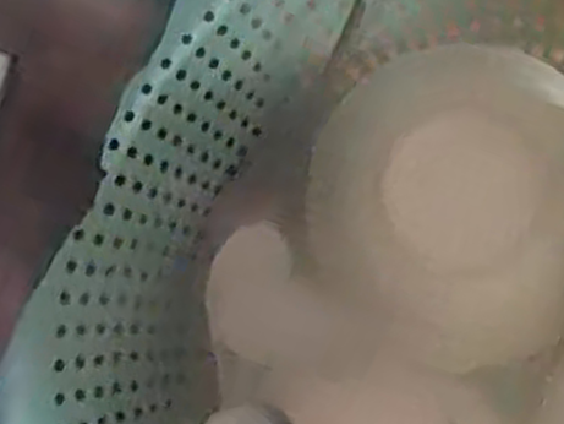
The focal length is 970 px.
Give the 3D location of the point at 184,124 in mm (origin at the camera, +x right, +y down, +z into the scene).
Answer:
(-38, -36, 409)

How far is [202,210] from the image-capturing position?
45.1 centimetres

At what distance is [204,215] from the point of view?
455 millimetres

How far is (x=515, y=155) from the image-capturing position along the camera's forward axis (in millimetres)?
391

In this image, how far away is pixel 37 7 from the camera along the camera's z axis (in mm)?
224

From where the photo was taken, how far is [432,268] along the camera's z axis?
0.402 metres

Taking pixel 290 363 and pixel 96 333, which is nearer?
pixel 96 333

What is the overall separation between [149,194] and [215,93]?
1.94 inches

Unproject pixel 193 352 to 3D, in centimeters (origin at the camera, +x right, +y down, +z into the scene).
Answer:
(-3.9, 6.4, 45.8)

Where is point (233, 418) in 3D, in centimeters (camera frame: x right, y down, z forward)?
(-1.7, 7.7, 37.4)

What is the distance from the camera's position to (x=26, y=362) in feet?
1.184

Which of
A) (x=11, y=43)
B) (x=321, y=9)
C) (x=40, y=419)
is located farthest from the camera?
(x=321, y=9)

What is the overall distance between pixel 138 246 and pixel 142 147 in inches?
1.78

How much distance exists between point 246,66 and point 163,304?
10.9 cm

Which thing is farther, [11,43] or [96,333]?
[96,333]

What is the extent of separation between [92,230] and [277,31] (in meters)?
0.112

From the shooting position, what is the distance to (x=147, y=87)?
0.377 meters

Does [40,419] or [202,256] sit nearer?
[40,419]

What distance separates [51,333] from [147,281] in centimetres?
6.0

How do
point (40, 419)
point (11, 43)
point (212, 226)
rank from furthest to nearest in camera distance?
point (212, 226) → point (40, 419) → point (11, 43)

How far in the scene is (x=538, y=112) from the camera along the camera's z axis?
0.403m

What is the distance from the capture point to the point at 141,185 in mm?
401

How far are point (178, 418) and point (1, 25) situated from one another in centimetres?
25.9
